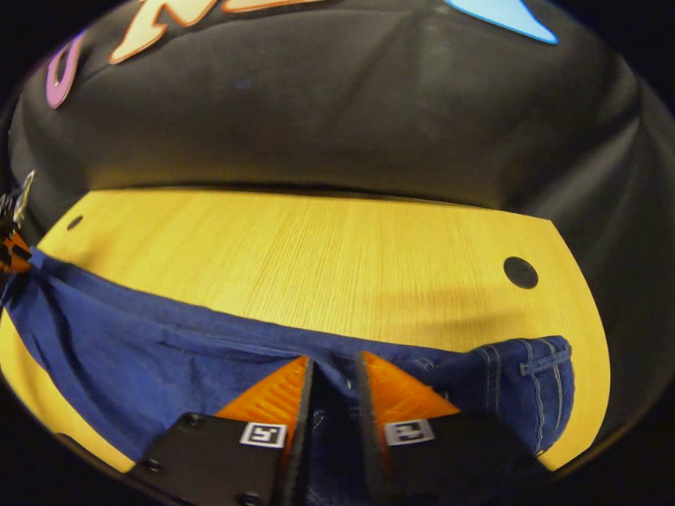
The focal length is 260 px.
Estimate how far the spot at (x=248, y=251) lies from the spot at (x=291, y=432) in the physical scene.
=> 0.248 meters
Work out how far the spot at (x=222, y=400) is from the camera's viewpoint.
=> 0.146 meters
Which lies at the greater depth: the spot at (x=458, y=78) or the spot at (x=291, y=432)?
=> the spot at (x=458, y=78)
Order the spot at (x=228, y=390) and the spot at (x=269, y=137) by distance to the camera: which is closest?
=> the spot at (x=228, y=390)
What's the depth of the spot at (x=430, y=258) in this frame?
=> 0.279 meters
